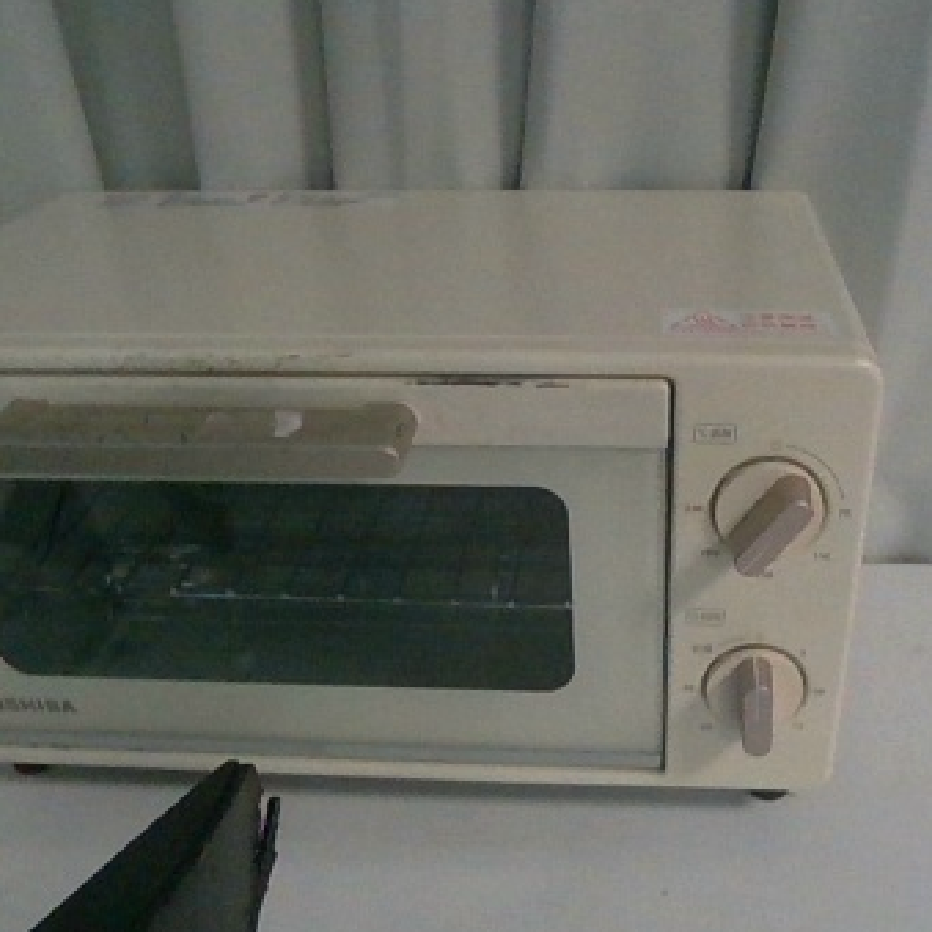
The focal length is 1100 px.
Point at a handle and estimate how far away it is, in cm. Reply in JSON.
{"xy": [193, 435], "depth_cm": 32.9}
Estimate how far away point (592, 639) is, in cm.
38.8
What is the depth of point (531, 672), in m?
0.400
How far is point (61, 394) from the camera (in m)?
0.346
